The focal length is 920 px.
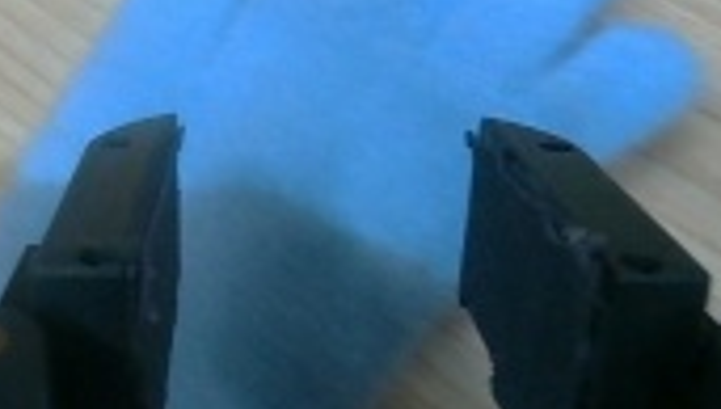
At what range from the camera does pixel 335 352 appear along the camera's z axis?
111 mm

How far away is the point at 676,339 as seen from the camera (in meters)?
0.077

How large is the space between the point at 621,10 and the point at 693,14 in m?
0.011

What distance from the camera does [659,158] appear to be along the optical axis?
0.150 metres

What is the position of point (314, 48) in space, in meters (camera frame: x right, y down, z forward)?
(-0.007, -0.023, 0.137)

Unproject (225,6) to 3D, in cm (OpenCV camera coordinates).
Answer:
(-2.3, -3.3, 15.0)

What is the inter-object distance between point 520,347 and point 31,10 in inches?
4.39

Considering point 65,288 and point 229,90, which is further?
point 229,90

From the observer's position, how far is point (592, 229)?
81 millimetres

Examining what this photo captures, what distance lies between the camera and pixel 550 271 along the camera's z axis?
0.083 metres

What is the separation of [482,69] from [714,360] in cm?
6.7

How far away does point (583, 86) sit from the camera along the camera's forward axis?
13.3 centimetres

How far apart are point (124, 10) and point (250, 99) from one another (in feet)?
0.125

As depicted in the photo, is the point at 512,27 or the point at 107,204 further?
the point at 512,27

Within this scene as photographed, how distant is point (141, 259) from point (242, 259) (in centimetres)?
4.0

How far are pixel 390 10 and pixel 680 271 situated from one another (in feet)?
0.260

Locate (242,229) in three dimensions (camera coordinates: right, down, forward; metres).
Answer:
(-0.015, 0.003, 0.115)

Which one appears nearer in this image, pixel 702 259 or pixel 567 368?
pixel 567 368

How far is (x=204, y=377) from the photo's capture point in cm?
10.8

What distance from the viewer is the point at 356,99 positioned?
0.421 ft

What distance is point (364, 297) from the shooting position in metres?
0.113
